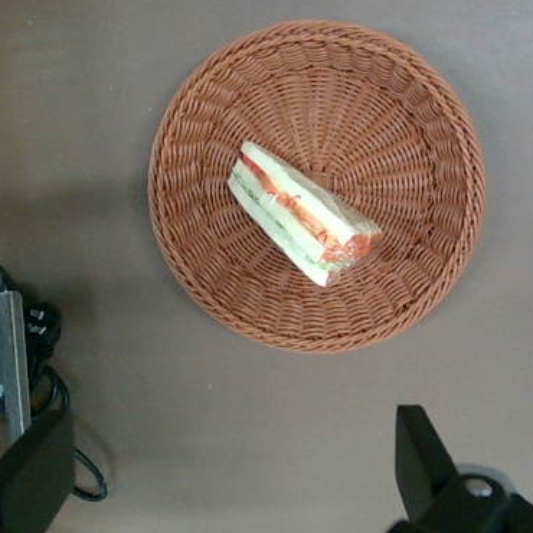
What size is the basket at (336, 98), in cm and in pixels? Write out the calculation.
Actual size ≈ 29.1 cm
Opposite edges: (149, 187), (484, 187)
Apparent size = 484 − 149 = 335 px
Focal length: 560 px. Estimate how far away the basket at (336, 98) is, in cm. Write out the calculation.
Depth = focal length × actual size ÷ apparent size = 560 × 29.1 ÷ 335 = 48.6 cm
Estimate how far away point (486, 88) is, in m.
0.518
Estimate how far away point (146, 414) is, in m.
0.591
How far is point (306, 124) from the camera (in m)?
0.513
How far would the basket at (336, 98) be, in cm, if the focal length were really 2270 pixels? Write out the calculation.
Depth = focal length × actual size ÷ apparent size = 2270 × 29.1 ÷ 335 = 197.2 cm
